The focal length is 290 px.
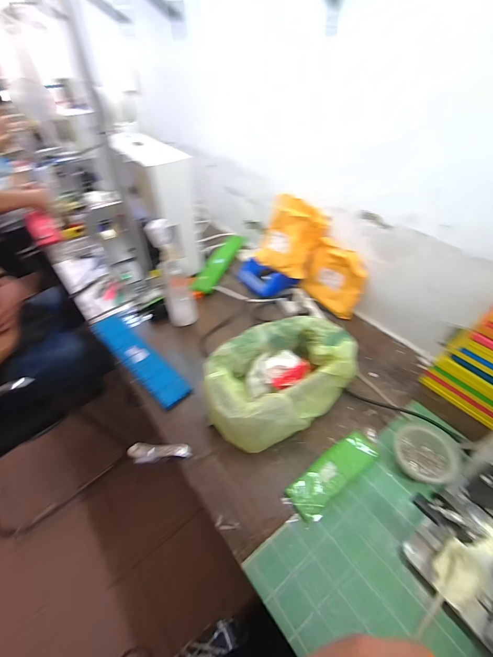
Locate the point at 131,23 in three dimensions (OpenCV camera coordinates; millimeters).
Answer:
(-418, -1105, 1060)

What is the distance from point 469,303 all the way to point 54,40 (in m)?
1.55

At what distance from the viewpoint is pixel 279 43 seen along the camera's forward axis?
2.530ft

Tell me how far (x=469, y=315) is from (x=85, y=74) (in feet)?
5.11

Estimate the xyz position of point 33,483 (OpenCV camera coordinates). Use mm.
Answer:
(-822, 598, 1126)

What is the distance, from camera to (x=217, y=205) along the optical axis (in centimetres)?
110.1

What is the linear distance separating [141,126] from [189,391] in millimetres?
1301

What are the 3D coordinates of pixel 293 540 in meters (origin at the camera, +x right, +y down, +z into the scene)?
(0.072, 0.323, 0.445)

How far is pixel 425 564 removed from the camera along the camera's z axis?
398mm

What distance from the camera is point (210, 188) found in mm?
1092

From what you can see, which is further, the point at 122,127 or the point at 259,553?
the point at 122,127

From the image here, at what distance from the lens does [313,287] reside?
32.94 inches

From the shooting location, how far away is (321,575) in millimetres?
415

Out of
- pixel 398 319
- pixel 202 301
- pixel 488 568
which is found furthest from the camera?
pixel 202 301

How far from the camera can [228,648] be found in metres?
0.40

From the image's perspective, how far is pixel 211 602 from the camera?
101.7 cm

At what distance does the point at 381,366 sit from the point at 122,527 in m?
1.04

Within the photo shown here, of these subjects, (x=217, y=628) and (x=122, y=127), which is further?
(x=122, y=127)

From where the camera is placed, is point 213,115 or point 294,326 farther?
point 213,115

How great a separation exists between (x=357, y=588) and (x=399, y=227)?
2.068 ft

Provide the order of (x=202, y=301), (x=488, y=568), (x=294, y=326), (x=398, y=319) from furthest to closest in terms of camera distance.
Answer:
1. (x=202, y=301)
2. (x=398, y=319)
3. (x=294, y=326)
4. (x=488, y=568)

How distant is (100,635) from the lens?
2.819 feet

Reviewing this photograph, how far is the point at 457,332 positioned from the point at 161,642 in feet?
4.16
